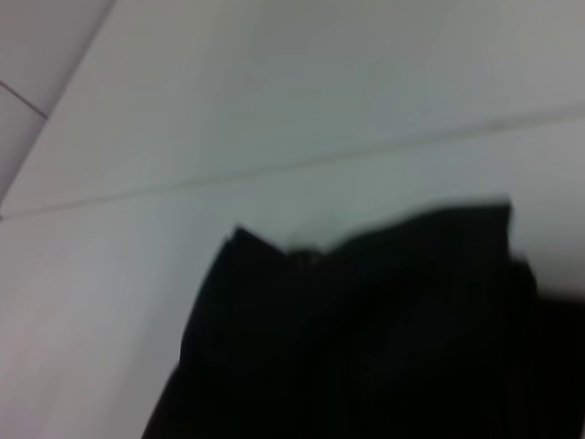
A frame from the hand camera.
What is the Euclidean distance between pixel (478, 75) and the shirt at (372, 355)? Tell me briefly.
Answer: Straight-line distance, pixel (478, 75) to the shirt at (372, 355): 9.1 in.
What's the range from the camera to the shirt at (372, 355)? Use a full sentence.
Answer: The z-distance from the camera to the shirt at (372, 355) is 13.0 in.
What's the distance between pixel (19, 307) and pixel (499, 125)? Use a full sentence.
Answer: Measured point to point, pixel (19, 307) and pixel (499, 125) are 20.6 in apart.
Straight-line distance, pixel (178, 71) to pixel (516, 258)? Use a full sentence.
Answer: Going straight from pixel (178, 71) to pixel (516, 258) covers 20.7 in.
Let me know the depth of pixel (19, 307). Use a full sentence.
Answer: The distance from the camera to pixel (19, 307) is 26.0 in.
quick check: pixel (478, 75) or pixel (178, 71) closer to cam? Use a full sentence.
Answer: Between pixel (478, 75) and pixel (178, 71), the one more in the foreground is pixel (478, 75).
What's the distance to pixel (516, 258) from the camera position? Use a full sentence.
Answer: The distance from the camera to pixel (516, 258) is 13.6 in.
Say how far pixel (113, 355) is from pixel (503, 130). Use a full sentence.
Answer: A string stretched from pixel (113, 355) to pixel (503, 130) would measure 14.0 in.
